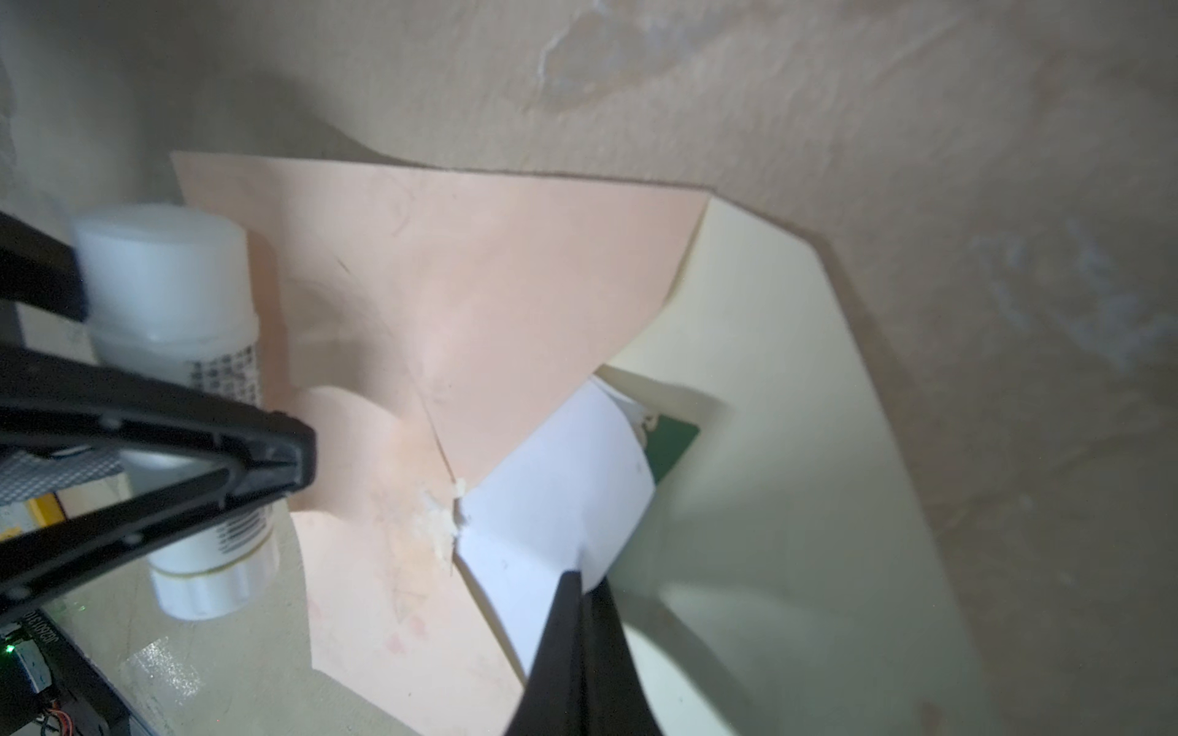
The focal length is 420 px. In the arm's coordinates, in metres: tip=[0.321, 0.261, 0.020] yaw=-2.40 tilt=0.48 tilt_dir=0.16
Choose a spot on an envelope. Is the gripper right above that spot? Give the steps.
Envelope: at (485, 287)
Spot straight below the gripper: (583, 589)
Error right in the picture ≈ -0.022 m
Error up in the picture ≈ 0.065 m
Picture right, in the arm's axes = (cos(yaw), sin(yaw)) = (cos(-2.40), sin(-2.40)) = (-0.737, -0.675)
Picture up, in the arm's axes = (-sin(yaw), cos(yaw)) = (0.675, -0.737)
Move = error right × picture right + error up × picture up = -0.022 × (-0.737, -0.675) + 0.065 × (0.675, -0.737) = (0.060, -0.033) m
Goal = tip + move = (0.321, 0.261) + (0.060, -0.033) = (0.381, 0.228) m
Length of the move = √(0.060² + (-0.033)²) = 0.068 m
Lined up (within 0.02 m)? 0.068 ≥ 0.02, so no
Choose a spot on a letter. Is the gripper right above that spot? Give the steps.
Letter: at (560, 503)
Spot straight below the gripper: (583, 589)
Error right in the picture ≈ -0.005 m
Error up in the picture ≈ 0.021 m
Picture right, in the arm's axes = (cos(yaw), sin(yaw)) = (cos(-2.40), sin(-2.40)) = (-0.737, -0.675)
Picture up, in the arm's axes = (-sin(yaw), cos(yaw)) = (0.675, -0.737)
Move = error right × picture right + error up × picture up = -0.005 × (-0.737, -0.675) + 0.021 × (0.675, -0.737) = (0.018, -0.012) m
Goal = tip + move = (0.321, 0.261) + (0.018, -0.012) = (0.339, 0.249) m
Length of the move = √(0.018² + (-0.012)²) = 0.022 m
Lined up (within 0.02 m)? 0.022 ≥ 0.02, so no
